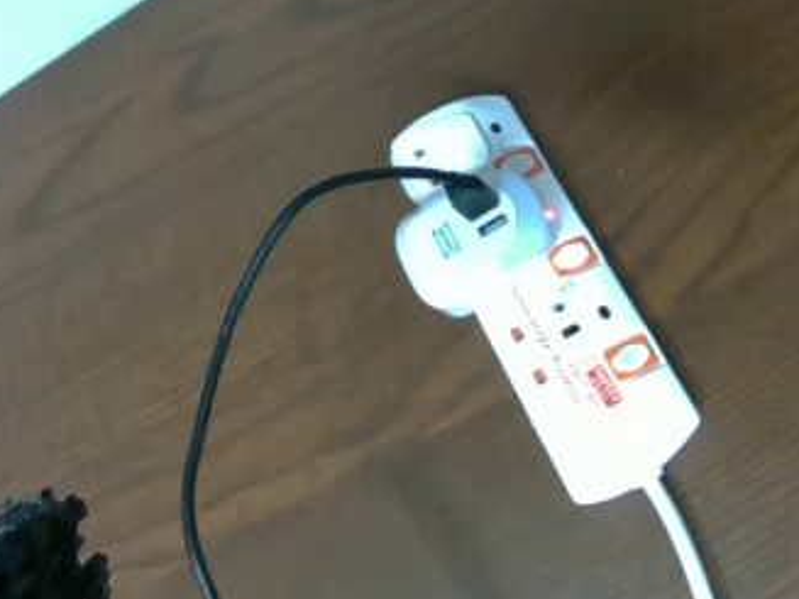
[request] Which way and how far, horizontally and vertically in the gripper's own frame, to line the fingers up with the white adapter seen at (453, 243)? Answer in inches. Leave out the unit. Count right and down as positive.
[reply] +0.1, +2.8
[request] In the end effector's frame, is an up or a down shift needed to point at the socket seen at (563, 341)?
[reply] down
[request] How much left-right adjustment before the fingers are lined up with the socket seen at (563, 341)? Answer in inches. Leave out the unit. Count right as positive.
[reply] +2.1
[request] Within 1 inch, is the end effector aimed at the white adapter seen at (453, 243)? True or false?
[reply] false
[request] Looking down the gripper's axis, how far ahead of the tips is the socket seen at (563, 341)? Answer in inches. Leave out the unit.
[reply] 9.4
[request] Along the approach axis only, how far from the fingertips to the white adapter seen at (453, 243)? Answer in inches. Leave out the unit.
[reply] 9.9
